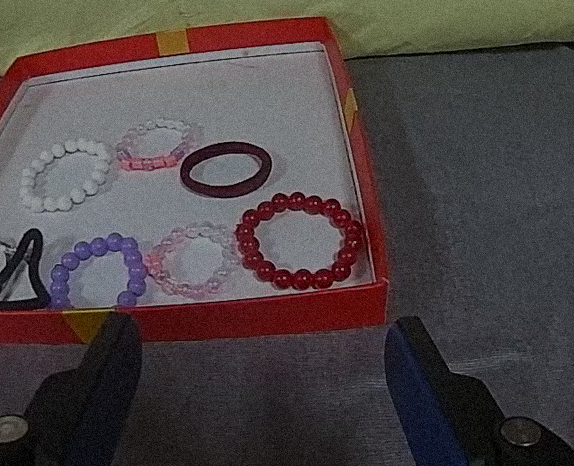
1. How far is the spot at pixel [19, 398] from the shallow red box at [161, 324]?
About 3.1 inches.
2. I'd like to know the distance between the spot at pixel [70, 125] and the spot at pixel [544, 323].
About 13.2 inches.
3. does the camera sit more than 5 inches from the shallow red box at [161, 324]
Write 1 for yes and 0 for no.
1
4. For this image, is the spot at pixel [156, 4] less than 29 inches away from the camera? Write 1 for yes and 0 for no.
1
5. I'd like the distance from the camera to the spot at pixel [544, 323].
About 9.4 inches.
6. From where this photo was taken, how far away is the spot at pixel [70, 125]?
About 14.8 inches.
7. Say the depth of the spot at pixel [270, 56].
About 16.4 inches.
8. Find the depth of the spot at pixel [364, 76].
About 15.9 inches.
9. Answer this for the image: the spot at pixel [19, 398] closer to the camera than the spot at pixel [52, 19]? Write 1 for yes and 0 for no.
1
